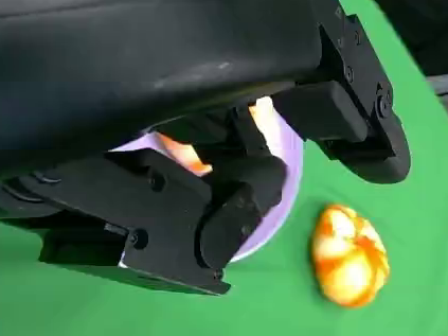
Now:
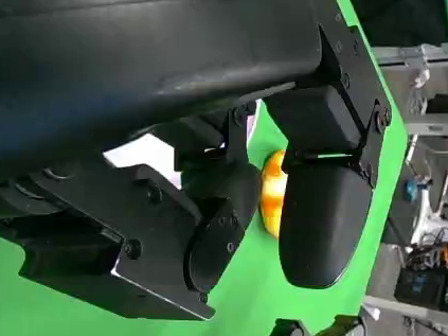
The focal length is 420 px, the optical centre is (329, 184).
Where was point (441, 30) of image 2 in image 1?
out of view
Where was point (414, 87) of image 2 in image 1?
out of view
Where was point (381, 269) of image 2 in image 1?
out of view
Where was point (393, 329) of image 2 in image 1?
out of view
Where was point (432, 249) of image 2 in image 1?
out of view
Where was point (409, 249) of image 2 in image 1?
out of view
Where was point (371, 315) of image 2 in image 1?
out of view
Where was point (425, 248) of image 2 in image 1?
out of view
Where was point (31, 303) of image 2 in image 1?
out of view
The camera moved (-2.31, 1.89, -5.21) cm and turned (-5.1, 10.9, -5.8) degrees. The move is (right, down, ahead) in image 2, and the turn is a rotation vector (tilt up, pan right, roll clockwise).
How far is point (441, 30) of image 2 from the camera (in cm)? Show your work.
In image 1: out of view, so can't triangulate
Depth: about 99.0 cm
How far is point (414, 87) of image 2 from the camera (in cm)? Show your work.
In image 1: out of view, so can't triangulate
Depth: about 295.9 cm
